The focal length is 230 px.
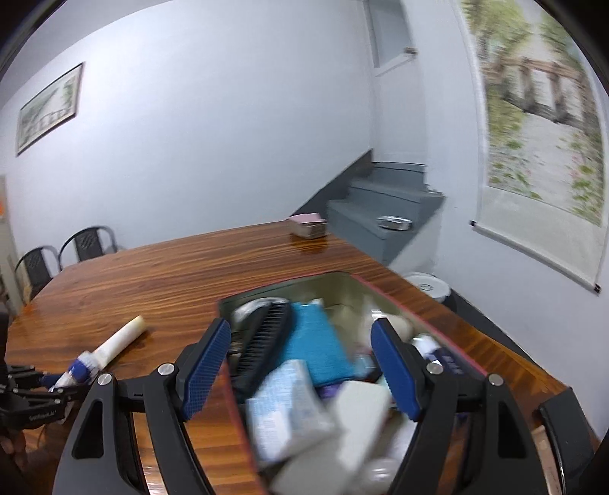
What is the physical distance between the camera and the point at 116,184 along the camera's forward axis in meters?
1.435

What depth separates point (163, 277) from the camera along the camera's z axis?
43.6 cm

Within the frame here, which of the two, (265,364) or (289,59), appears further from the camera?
(289,59)

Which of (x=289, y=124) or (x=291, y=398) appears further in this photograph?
(x=289, y=124)

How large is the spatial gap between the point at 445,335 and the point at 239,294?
260 millimetres

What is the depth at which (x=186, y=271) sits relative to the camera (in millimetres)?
461

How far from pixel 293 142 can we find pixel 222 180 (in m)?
0.648

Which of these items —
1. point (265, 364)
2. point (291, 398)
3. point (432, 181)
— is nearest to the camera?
point (291, 398)

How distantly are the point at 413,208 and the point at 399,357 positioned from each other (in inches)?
53.53

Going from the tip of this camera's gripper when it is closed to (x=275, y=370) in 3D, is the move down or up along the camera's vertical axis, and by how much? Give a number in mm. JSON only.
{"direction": "down", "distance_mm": 47}

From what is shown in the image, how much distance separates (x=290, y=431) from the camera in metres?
0.109

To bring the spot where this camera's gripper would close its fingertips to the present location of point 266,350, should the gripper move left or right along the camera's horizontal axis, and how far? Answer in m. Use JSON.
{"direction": "left", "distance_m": 0.027}

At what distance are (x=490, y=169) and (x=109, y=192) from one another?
2.616m

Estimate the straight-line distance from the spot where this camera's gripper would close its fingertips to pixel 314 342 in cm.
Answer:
7.0

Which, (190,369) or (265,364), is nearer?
(190,369)

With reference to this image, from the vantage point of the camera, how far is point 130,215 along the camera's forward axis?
5.150ft

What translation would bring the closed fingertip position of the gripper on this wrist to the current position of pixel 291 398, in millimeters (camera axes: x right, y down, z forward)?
(-6, 53, 4)

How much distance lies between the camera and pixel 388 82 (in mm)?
1441

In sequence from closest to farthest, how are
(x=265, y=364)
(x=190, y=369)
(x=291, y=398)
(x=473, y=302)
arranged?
1. (x=190, y=369)
2. (x=291, y=398)
3. (x=265, y=364)
4. (x=473, y=302)

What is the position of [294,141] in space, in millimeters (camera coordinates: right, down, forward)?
(-48, -970, 1731)

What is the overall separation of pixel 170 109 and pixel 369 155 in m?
1.765

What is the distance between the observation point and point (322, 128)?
1.740 metres

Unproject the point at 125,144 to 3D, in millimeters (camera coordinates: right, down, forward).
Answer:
(-1426, -946, 1345)

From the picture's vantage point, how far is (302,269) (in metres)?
0.443

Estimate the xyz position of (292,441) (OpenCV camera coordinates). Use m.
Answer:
(-0.004, 0.103, 0.104)

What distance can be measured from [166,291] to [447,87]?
157.2cm

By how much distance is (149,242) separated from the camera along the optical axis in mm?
1705
